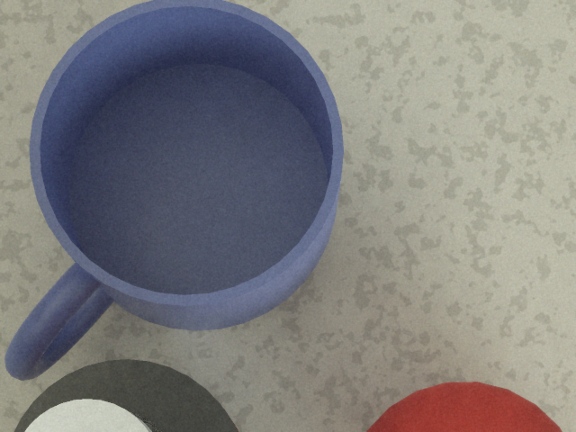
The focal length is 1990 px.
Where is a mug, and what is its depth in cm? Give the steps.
Pixel: (180, 173)
Endpoints: (31, 179), (335, 215)
Size in pixels = sqrt((335 - 31)**2 + (215 - 179)**2) = 306 px
True size ~ 8.8 cm
Depth = focal length * true size / size in pixels = 1990 * 8.8 / 306 = 57.2 cm
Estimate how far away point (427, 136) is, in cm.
63.9
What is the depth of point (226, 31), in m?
0.590
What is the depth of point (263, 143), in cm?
63.5
